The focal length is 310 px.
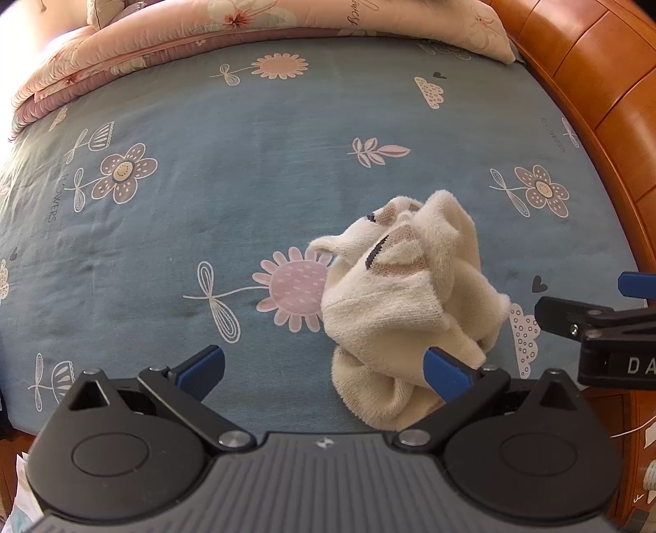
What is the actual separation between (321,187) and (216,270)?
234 mm

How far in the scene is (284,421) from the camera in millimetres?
409

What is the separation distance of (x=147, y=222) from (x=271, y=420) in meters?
0.416

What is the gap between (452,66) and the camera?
2.278 ft

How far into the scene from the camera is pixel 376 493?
0.047m

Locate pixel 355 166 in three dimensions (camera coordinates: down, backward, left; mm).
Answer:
(-213, -550, -61)

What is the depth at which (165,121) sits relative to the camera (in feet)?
1.946

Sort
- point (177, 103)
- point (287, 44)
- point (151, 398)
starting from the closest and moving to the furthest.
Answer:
point (151, 398) → point (177, 103) → point (287, 44)

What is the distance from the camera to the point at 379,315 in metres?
0.356

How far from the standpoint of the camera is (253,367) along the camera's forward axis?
1.421ft

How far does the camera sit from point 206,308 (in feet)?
1.504

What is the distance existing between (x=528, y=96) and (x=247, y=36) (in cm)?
88.7

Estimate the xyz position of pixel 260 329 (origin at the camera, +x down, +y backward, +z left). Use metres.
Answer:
(0.076, -0.451, 0.095)

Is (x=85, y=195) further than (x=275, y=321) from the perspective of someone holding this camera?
Yes

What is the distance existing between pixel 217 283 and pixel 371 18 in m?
0.824

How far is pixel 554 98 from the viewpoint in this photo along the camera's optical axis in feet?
2.171

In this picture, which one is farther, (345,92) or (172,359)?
(345,92)

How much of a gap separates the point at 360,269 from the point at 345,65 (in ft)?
2.033

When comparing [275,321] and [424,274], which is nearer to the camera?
[424,274]

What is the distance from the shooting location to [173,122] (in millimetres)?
592

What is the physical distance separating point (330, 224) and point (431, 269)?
0.210m

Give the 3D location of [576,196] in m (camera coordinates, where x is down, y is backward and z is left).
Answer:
(-0.209, -0.551, -0.634)

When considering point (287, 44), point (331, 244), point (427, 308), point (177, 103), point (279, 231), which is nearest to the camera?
point (427, 308)
